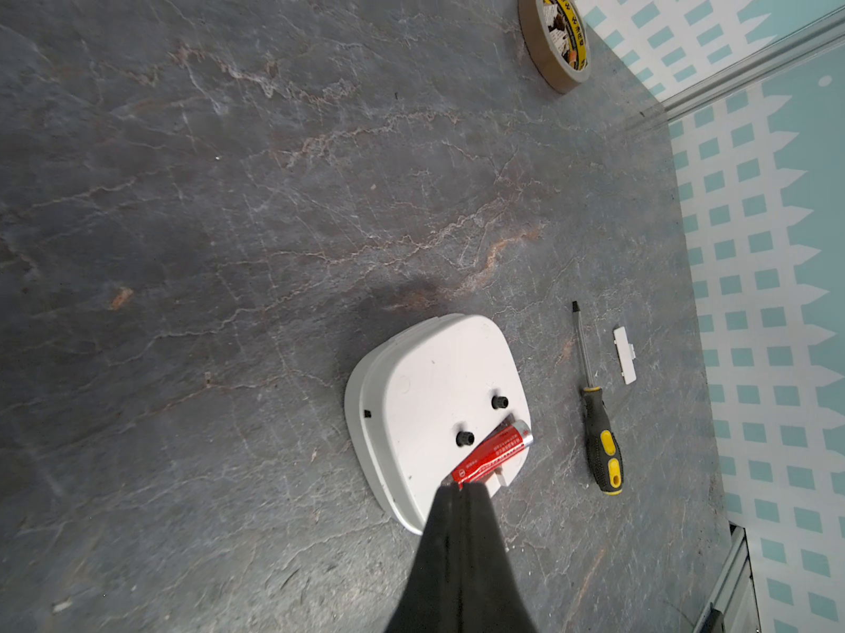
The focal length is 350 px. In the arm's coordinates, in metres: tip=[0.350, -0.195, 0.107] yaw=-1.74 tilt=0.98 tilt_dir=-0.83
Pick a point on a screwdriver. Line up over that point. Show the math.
Screwdriver: at (600, 440)
Spot straight below the gripper: (318, 463)
Gap right in the picture: about 0.235 m
Gap up in the picture: about -0.005 m, after correcting for the viewing angle (in raw pixels, the point is above the landing spot)
Picture right, in the arm's axes = (cos(yaw), sin(yaw)) = (cos(-1.74), sin(-1.74)) = (-0.168, -0.986)
Picture up, in the arm's axes = (-sin(yaw), cos(yaw)) = (0.986, -0.168)
Move = gap right * picture right + gap up * picture up = 0.235 * (-0.168, -0.986) + (-0.005) * (0.986, -0.168) = (-0.044, -0.231) m
Goal = tip + move = (0.350, -0.195) + (-0.044, -0.231) = (0.306, -0.426) m
Distance to move = sqrt((-0.044)^2 + (-0.231)^2) = 0.235 m
Lined up to begin with (within 0.02 m)? 0.235 >= 0.02, so no
